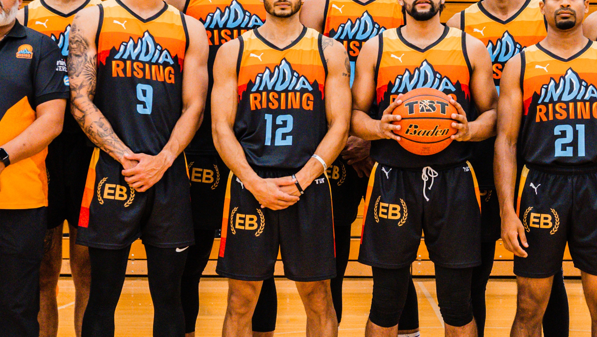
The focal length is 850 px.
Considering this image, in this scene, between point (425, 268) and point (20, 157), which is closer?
point (20, 157)

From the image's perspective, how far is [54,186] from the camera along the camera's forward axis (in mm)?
4549

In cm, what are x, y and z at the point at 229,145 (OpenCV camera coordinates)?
(-33, -11, 409)

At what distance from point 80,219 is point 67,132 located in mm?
561

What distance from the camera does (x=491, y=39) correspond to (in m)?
4.67

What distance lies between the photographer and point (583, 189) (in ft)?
12.9

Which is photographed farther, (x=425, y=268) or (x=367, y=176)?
(x=425, y=268)

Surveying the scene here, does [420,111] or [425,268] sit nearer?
[420,111]

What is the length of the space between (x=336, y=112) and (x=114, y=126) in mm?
1084

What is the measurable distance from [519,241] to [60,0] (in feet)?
9.14

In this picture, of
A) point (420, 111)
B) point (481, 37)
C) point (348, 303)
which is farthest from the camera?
point (348, 303)

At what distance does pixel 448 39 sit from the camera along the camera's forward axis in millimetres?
4191

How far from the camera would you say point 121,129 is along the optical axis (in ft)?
13.8

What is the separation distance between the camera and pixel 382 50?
13.8 feet

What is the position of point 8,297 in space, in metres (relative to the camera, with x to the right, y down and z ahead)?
(-1.32, 0.58, 4.01)

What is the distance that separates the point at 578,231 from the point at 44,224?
2.51 m

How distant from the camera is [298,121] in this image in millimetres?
4117

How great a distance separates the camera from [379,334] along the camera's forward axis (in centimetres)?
413

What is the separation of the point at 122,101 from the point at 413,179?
1463mm

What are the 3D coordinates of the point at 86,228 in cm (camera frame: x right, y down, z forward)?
(-100, 28, 413)

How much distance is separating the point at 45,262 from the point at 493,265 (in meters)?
5.89

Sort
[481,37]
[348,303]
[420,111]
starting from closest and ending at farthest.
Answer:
[420,111] < [481,37] < [348,303]

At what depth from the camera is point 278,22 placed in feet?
13.8
